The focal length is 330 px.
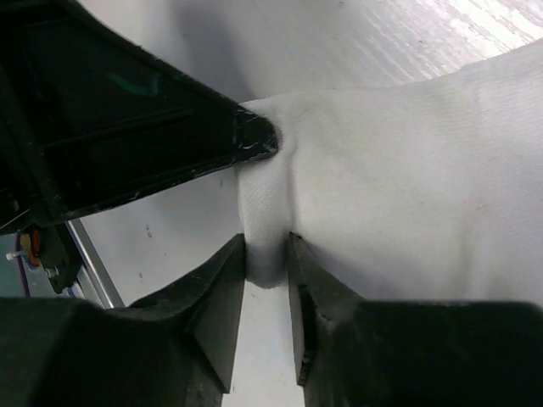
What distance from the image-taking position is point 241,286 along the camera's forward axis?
0.149 metres

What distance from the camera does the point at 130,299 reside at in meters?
0.264

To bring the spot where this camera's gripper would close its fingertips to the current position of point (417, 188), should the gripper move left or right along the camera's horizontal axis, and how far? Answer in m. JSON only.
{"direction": "right", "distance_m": 0.054}

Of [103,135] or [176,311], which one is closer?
[176,311]

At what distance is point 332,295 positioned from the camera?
0.081 meters

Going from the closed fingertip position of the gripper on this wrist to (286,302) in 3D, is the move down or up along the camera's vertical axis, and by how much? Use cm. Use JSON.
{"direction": "down", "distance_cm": 3.1}

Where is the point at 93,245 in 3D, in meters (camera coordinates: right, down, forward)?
(-0.161, 0.038, 0.288)

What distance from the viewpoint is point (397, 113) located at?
116 mm

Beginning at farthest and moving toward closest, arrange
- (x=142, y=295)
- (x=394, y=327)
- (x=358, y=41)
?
(x=142, y=295), (x=358, y=41), (x=394, y=327)

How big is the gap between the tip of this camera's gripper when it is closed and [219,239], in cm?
4.5

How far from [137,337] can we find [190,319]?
0.023 m

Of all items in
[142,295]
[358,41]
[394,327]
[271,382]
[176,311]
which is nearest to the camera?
[394,327]

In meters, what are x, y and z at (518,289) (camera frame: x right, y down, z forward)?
(0.075, 0.027, 0.103)

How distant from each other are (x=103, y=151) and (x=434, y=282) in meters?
0.123

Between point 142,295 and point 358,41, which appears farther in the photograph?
point 142,295

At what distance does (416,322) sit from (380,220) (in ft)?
0.320

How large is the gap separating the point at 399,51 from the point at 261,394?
0.603 ft

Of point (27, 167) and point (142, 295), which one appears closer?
point (27, 167)

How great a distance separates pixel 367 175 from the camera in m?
0.126

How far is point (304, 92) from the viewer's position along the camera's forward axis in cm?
13.6

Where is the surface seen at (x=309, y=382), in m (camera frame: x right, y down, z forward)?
(0.007, 0.040, 0.073)

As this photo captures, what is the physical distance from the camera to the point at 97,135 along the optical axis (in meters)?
0.109

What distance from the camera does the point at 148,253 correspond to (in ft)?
0.766

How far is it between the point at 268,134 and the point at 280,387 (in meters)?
0.134

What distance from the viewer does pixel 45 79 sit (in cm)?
10.1

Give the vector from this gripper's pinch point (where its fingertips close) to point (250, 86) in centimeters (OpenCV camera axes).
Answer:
(-0.7, -7.1, 0.3)

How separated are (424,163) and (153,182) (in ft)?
0.311
